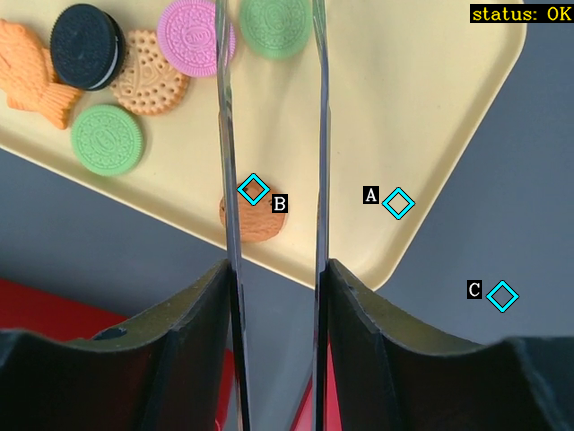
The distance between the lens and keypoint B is 0.230 m.
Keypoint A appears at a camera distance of 0.242 m.
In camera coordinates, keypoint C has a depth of 0.262 m.
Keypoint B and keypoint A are 0.100 m apart.
